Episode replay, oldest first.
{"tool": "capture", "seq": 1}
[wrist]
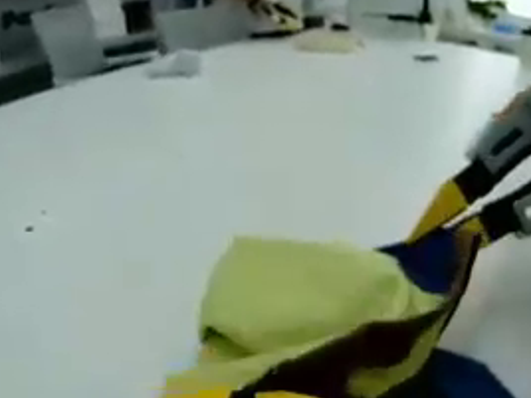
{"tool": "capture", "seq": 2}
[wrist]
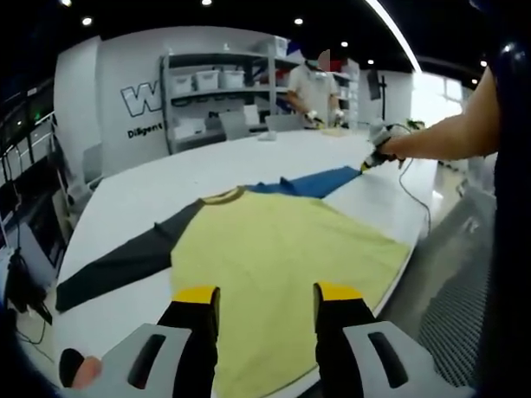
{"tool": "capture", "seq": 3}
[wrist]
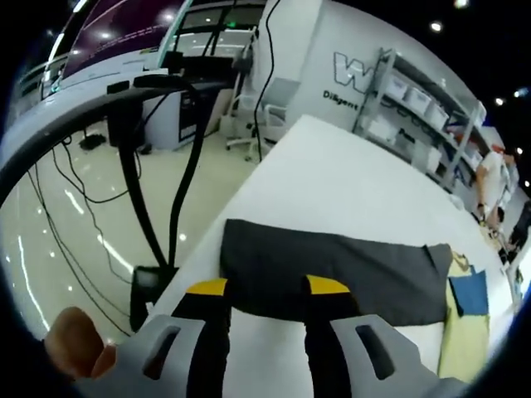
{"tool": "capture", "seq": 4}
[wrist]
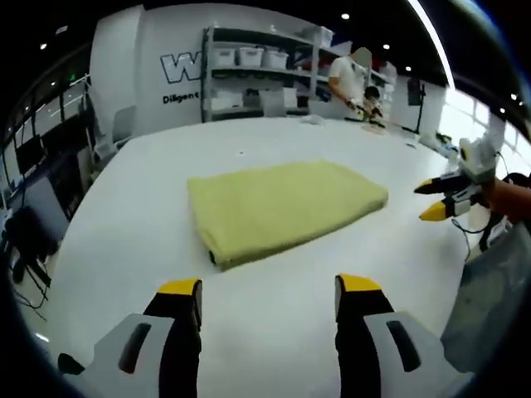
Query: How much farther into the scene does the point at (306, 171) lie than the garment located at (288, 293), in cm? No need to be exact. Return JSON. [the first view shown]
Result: {"result_cm": 27}
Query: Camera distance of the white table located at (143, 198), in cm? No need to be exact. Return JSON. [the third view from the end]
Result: {"result_cm": 50}
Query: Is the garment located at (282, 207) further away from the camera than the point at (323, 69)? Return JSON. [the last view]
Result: {"result": false}
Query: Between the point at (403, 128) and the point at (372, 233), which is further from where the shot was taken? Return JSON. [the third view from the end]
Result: {"result": "point at (403, 128)"}
